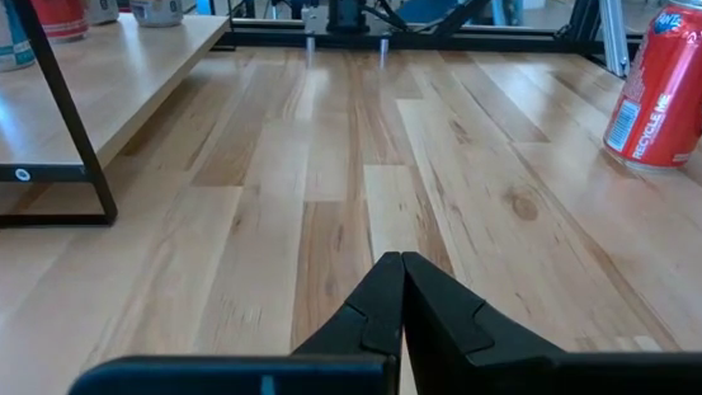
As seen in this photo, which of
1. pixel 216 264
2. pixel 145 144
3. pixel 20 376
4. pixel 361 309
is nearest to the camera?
pixel 361 309

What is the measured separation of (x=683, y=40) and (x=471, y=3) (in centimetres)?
36.4

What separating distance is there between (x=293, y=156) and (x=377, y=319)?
0.280 metres

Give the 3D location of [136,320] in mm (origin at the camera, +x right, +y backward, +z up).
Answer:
(-103, -200, -59)

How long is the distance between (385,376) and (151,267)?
226 millimetres

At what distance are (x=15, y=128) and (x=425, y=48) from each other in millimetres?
519

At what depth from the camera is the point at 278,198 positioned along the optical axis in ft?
0.946

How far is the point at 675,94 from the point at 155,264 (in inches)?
14.67

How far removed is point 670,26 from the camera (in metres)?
0.283

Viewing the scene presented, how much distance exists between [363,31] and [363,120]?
0.265m

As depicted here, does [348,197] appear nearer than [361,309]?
No

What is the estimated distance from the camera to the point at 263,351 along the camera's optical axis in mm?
187

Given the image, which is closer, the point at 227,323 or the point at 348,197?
the point at 227,323

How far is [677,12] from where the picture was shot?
280 mm

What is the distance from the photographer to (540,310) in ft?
0.684

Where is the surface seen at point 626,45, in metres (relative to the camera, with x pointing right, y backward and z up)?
(0.390, -0.563, 0.215)

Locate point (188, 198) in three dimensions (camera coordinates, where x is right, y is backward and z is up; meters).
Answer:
(-0.111, -0.286, -0.001)

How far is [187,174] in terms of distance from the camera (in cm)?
31.1

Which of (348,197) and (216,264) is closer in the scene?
(216,264)

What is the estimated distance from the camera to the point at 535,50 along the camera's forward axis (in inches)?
24.91

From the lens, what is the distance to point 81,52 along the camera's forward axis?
1.329 feet

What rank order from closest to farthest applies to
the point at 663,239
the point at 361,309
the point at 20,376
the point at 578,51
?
1. the point at 361,309
2. the point at 20,376
3. the point at 663,239
4. the point at 578,51

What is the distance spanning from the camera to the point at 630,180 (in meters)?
0.317
